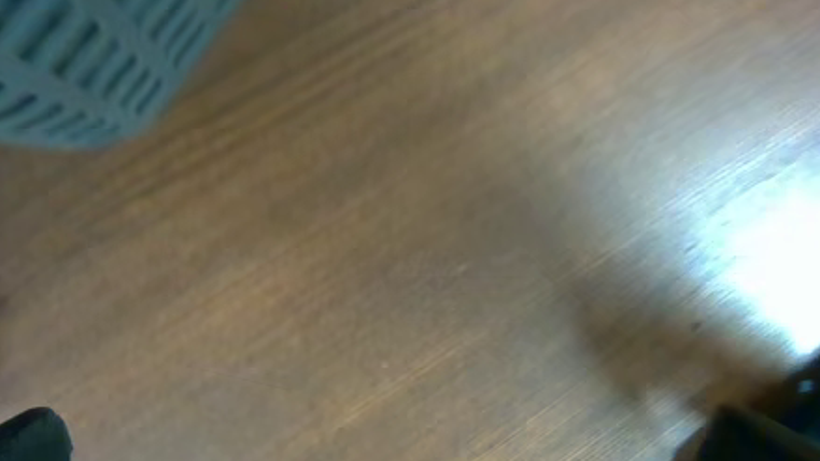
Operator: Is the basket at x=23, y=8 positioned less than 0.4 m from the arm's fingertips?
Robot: yes
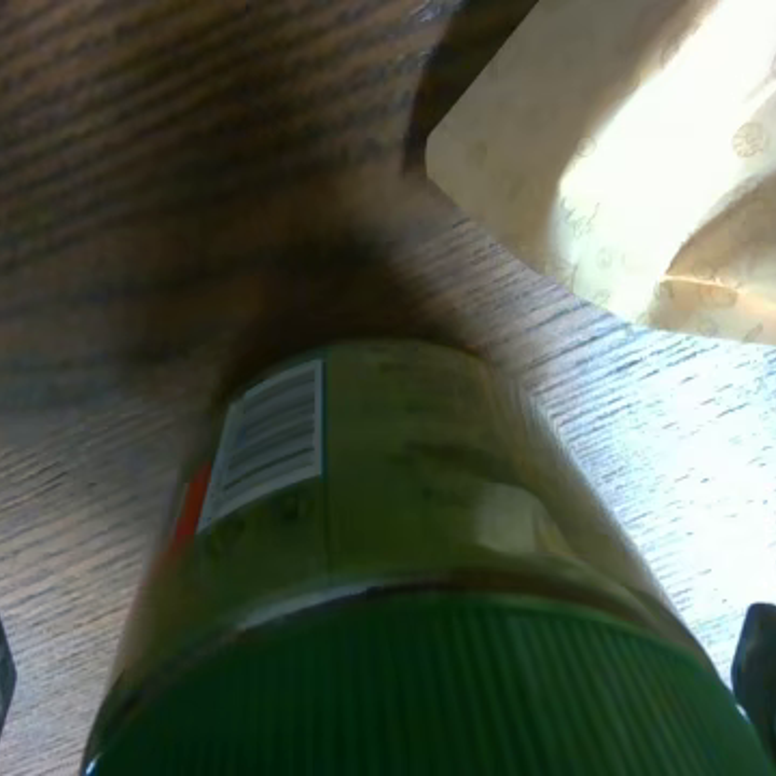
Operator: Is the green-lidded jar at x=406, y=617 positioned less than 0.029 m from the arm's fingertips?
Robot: no
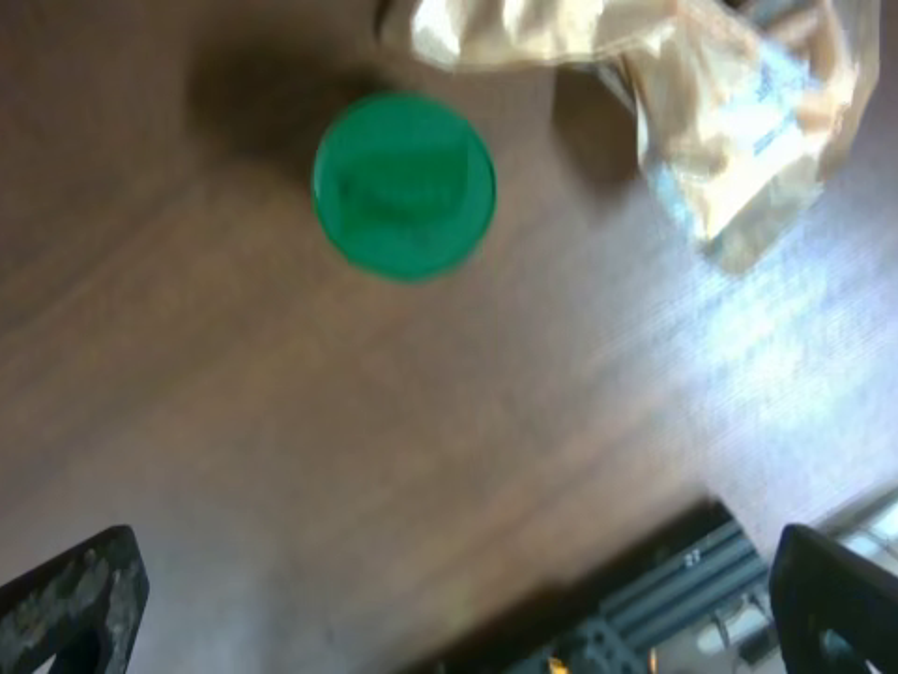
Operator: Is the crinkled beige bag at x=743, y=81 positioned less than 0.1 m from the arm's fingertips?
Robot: no
